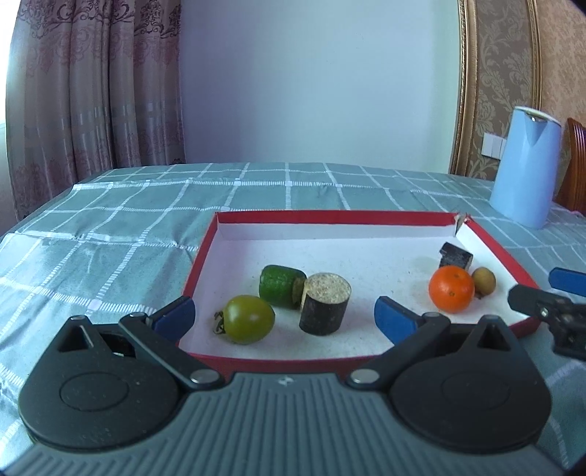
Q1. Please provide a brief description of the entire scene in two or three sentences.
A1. A white tray with a red rim rests on a table covered with a teal cloth patterned with pale lines, and it holds several fruit-like and dark green or black items. A blue pitcher-like container stands to the right, and a patterned curtain hangs at the left in the background. Dark gripper parts are visible along the lower edge of the view.

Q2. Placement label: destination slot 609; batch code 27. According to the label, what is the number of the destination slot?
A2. The destination slot is number 609.

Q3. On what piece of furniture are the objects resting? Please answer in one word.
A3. Table

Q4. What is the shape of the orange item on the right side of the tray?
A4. Round, like a ball

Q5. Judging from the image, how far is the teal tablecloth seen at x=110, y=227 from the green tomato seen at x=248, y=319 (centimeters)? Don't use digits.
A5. Twenty-eight centimetres

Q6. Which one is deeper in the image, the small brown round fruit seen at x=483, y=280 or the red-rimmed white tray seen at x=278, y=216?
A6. The red-rimmed white tray

